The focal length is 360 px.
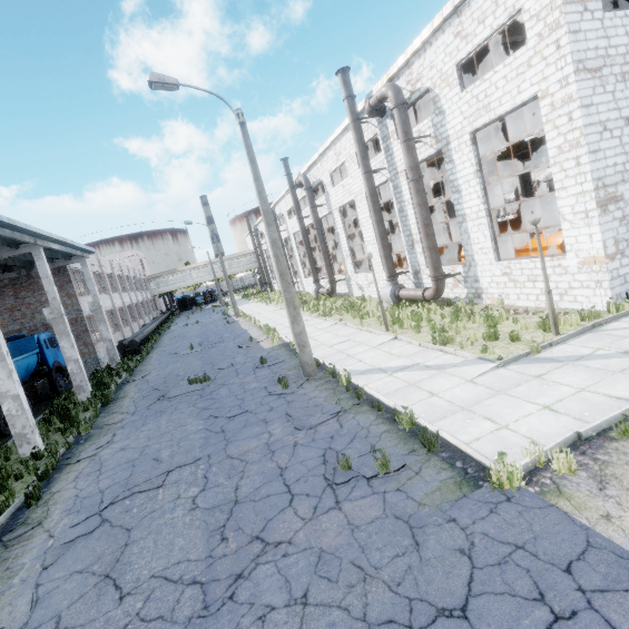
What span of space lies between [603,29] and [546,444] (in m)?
11.9

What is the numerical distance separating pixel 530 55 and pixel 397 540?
13556 mm

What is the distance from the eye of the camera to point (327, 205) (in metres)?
28.1

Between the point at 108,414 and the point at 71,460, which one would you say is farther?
the point at 108,414

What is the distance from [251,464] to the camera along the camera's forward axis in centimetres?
770

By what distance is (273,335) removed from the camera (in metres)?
19.1

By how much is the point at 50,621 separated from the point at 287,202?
36454mm

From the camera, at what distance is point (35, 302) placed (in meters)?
22.8

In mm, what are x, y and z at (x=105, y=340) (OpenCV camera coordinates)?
(-14232, 1694, 23610)

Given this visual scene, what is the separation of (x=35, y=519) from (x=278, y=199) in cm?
3646

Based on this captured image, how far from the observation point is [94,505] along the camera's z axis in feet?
24.8

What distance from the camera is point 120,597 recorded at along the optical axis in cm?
509

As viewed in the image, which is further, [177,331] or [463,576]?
[177,331]

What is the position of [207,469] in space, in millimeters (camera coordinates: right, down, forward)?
(-2393, 3424, 7958)

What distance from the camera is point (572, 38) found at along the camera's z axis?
9.89m

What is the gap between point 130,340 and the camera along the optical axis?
2698 cm

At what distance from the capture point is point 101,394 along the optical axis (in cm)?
1601

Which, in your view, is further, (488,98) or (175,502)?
(488,98)

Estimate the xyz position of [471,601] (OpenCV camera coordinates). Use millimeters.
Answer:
(1648, 3025, 3968)

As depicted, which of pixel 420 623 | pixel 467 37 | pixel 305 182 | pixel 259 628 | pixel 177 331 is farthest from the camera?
pixel 177 331

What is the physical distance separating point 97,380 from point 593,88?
2506cm

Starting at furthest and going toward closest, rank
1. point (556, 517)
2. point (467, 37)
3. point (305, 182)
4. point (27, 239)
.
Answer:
point (305, 182) > point (27, 239) > point (467, 37) > point (556, 517)

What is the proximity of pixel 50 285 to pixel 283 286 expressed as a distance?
12590mm
